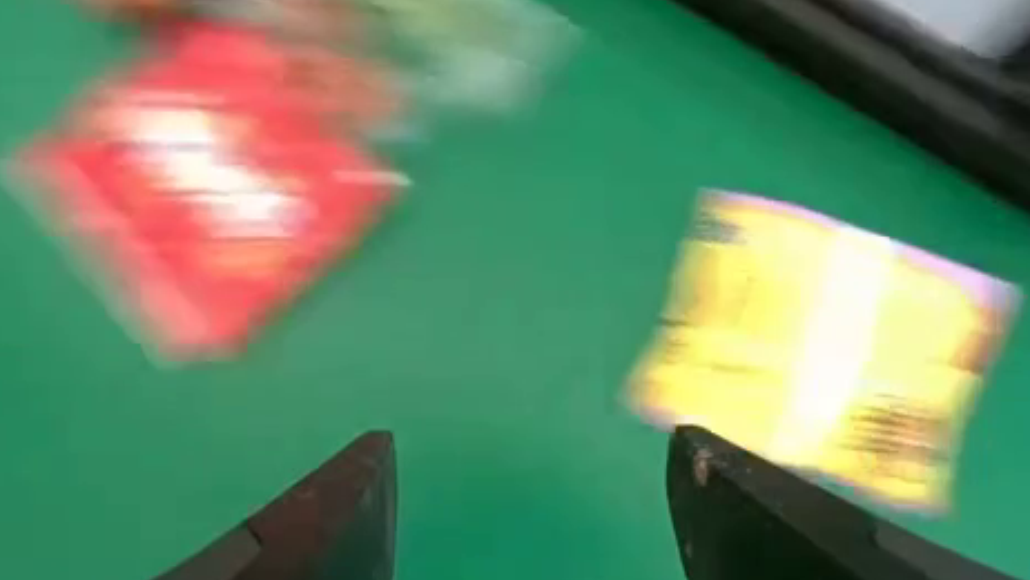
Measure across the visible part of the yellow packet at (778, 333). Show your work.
Actual size ≈ 9.0 cm
Endpoints: (670, 292), (970, 406)
Size in pixels = √((970 - 670)² + (406 - 292)²) = 321 px
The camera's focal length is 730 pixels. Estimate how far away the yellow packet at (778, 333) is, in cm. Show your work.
Distance = focal length × actual size / size in pixels = 730 × 9.0 / 321 = 20.5 cm
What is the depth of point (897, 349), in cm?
20.4
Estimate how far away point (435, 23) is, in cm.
22.0
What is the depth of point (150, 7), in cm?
21.9
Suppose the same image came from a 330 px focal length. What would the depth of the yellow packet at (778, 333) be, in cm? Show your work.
Distance = focal length × actual size / size in pixels = 330 × 9.0 / 321 = 9.3 cm
